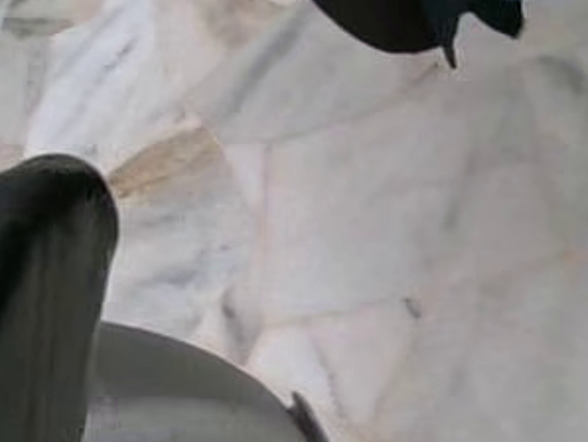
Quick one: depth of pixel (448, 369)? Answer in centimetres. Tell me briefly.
In this image, the depth of pixel (448, 369) is roughly 85.5 cm.
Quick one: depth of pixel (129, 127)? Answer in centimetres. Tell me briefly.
From the lens, pixel (129, 127) is about 138.8 cm away.
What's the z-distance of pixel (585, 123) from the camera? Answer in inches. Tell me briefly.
In this image, the depth of pixel (585, 123) is roughly 36.5 in.
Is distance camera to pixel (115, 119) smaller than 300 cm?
Yes
